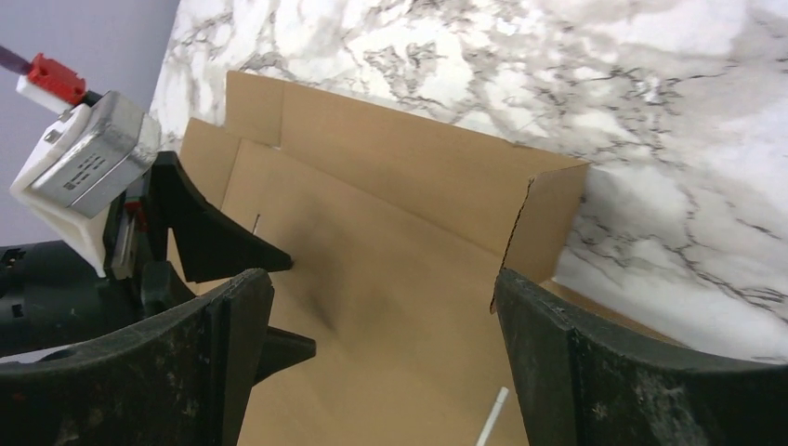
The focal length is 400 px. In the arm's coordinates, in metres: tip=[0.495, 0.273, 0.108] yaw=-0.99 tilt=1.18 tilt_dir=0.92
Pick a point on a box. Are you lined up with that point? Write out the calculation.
Box: at (403, 203)
Spot straight below the gripper: (492, 283)
Error right in the picture ≈ -0.059 m
Error up in the picture ≈ 0.053 m
Picture right, in the arm's axes = (cos(yaw), sin(yaw)) = (cos(-0.99), sin(-0.99)) = (0.549, -0.836)
Picture up, in the arm's axes = (-sin(yaw), cos(yaw)) = (0.836, 0.549)
Move = error right * picture right + error up * picture up = -0.059 * (0.549, -0.836) + 0.053 * (0.836, 0.549) = (0.012, 0.078) m
Goal = tip + move = (0.495, 0.273) + (0.012, 0.078) = (0.507, 0.351) m
Distance to move = sqrt(0.012^2 + 0.078^2) = 0.079 m
Lined up (within 0.02 m)? 0.079 >= 0.02, so no
